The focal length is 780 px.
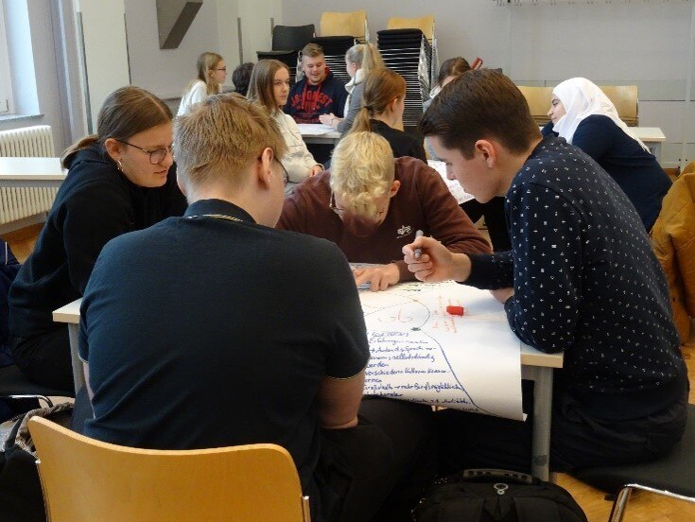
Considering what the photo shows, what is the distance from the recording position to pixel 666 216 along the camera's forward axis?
3399 millimetres

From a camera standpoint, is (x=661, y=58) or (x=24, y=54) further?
(x=661, y=58)

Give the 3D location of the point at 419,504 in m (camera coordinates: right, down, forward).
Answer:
(0.14, 0.47, 1.52)

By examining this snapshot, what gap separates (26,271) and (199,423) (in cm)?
128

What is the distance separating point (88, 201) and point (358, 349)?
1.07m

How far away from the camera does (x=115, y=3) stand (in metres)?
5.80

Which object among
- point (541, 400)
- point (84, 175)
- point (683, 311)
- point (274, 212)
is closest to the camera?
point (274, 212)

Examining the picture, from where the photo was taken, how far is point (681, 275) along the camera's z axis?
339 cm

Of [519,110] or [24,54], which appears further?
[24,54]

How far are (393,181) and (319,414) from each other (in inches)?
41.4

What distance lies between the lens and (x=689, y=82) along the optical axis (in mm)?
7407

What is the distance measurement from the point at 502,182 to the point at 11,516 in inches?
46.0

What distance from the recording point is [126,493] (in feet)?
3.46

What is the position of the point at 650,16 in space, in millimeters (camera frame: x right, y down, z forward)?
(2942, -2377, 7588)

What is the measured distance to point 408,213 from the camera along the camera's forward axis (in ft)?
7.61

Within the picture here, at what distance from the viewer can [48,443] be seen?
1.11 metres

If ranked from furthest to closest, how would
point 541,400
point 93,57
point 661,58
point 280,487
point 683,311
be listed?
point 661,58
point 93,57
point 683,311
point 541,400
point 280,487

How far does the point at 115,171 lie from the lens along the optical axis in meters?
2.11

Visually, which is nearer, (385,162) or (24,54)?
(385,162)

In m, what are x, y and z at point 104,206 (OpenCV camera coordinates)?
(-0.62, -0.14, 2.01)

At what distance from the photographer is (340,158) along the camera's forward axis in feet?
7.22

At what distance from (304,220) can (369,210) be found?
0.69 feet

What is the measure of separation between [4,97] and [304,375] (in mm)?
5246
